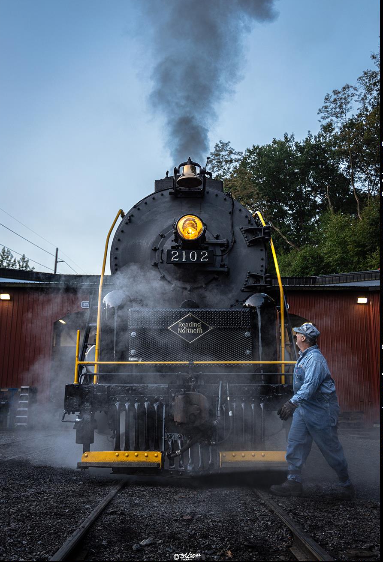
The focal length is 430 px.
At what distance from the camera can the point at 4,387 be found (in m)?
10.4

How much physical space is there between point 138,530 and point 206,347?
6.29 ft

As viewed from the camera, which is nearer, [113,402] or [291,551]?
[291,551]

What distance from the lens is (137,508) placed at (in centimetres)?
342

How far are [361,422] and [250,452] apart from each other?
7629 millimetres

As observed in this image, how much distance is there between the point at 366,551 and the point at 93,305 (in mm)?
3683

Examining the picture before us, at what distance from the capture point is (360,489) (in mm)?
4247

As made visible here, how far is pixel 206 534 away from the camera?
280cm

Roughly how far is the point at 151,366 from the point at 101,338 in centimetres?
62

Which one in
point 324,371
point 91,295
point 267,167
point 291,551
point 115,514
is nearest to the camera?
point 291,551

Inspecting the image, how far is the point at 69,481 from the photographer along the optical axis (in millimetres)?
4398

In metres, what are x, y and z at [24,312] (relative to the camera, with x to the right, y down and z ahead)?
(-4.19, 0.79, 10.79)

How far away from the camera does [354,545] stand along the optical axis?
2.70 metres

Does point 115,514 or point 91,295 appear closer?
point 115,514

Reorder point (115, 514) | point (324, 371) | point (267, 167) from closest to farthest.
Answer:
1. point (115, 514)
2. point (324, 371)
3. point (267, 167)

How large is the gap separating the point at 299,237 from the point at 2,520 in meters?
27.5

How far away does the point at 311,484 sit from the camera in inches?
175

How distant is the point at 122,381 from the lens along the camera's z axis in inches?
170

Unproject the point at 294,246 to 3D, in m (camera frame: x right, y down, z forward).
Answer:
(6.64, -2.21, 27.83)

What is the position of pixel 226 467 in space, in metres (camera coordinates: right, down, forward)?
(0.32, 1.70, 3.94)

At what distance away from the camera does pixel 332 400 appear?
4088mm

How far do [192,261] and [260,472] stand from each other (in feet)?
7.23

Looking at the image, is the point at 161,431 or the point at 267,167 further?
the point at 267,167
